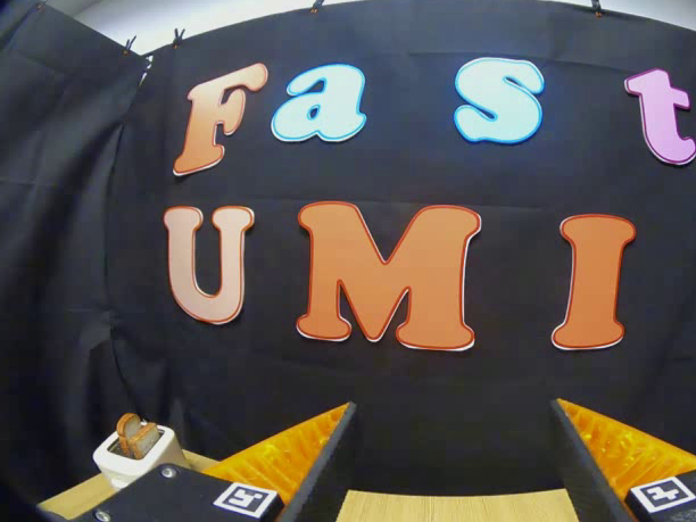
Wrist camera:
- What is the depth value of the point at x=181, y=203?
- roughly 87.9 cm
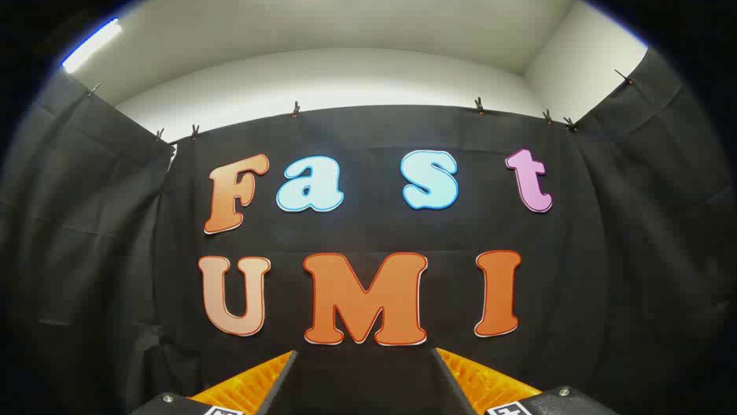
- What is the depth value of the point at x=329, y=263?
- roughly 71.7 cm
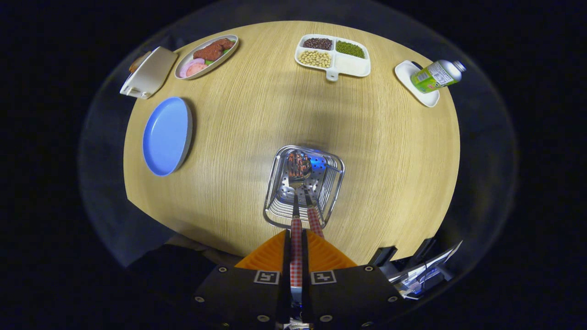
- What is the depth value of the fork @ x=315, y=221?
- roughly 14.5 cm
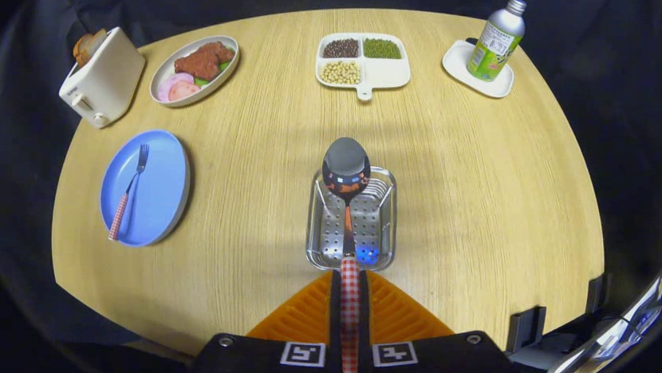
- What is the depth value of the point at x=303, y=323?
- roughly 9.2 cm
